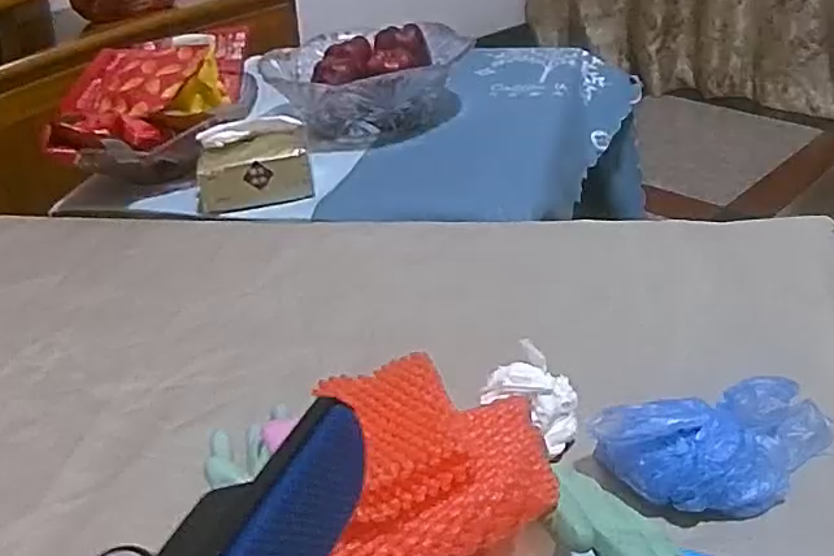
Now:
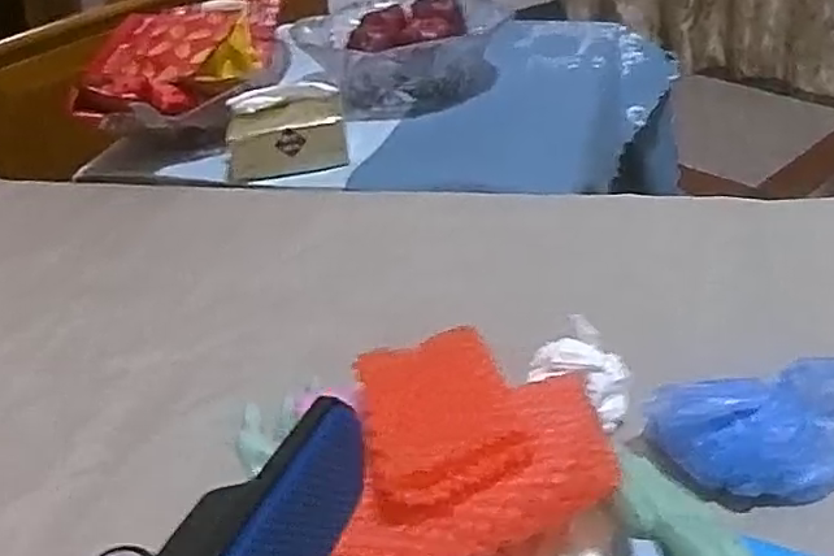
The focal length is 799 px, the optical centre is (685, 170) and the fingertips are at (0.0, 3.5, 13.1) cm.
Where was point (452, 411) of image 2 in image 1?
[402, 434]
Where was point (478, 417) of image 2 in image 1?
[425, 440]
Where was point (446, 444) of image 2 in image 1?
[394, 465]
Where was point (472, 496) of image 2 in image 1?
[419, 514]
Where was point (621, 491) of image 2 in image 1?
[559, 508]
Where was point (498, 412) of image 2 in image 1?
[443, 435]
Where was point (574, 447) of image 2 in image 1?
[515, 467]
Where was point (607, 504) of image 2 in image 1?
[546, 521]
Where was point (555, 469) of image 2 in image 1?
[495, 488]
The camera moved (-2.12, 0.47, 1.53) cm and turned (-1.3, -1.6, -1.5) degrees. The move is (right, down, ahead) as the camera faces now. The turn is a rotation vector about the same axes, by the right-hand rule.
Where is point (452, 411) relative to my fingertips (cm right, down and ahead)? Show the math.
Same point in image 1: (402, 434)
Lens distortion: too large to triangulate
Depth by eye ~ 30.7 cm
Right of the camera ~ -9.5 cm
Down from the camera ~ 9.8 cm
From the fingertips = (right, down, depth) - fingertips = (-9.5, 9.8, 30.7) - (0.0, 3.5, 13.1) = (-9.5, 6.3, 17.6) cm
Between the fingers? no
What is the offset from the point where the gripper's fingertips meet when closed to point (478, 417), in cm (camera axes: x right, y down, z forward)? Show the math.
Same point in image 1: (425, 440)
Lens distortion: too large to triangulate
Depth by eye ~ 30.1 cm
Right of the camera ~ -8.2 cm
Down from the camera ~ 9.9 cm
From the fingertips = (right, down, depth) - fingertips = (-8.2, 9.9, 30.1) - (0.0, 3.5, 13.1) = (-8.2, 6.4, 17.0) cm
Between the fingers? no
